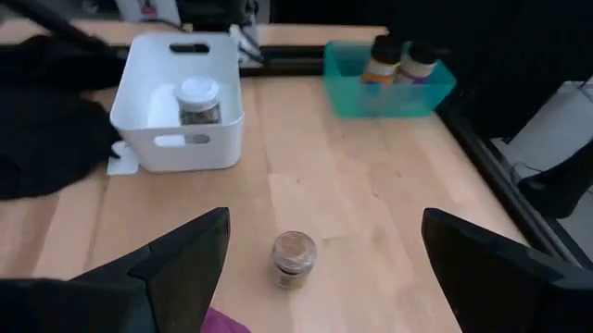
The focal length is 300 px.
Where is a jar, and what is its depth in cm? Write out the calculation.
Location: (293, 250)
Edge pixels: (271, 259), (314, 261)
Size in pixels = √((314 - 271)² + (261 - 259)²) = 43 px
True size ≈ 3.8 cm
Depth = focal length · true size / size in pixels = 300 · 3.8 / 43 = 26.5 cm
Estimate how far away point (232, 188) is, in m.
0.367
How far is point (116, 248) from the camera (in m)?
0.304
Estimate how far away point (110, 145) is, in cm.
37.4
